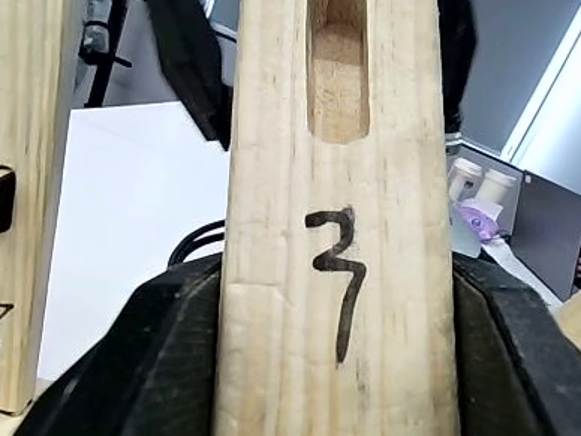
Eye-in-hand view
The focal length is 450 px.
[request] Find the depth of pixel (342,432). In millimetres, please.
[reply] 73 mm
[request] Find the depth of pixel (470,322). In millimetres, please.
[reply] 72 mm
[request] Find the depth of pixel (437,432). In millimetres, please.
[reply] 71 mm
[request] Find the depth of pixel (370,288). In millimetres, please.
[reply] 78 mm
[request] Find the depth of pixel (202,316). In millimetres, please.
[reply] 77 mm
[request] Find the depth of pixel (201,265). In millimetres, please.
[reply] 86 mm
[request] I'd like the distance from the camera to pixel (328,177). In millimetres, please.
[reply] 84 mm
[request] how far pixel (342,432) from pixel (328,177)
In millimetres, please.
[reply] 44 mm
